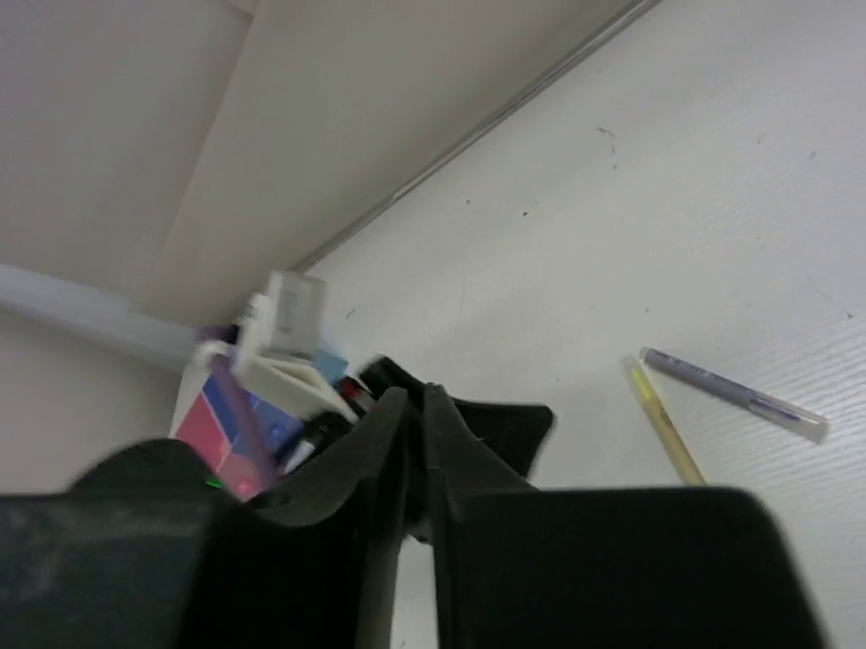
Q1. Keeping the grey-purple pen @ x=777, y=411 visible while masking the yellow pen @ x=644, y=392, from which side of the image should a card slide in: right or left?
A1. Left.

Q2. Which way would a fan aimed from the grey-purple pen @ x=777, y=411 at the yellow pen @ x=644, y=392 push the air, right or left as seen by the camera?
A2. Left.

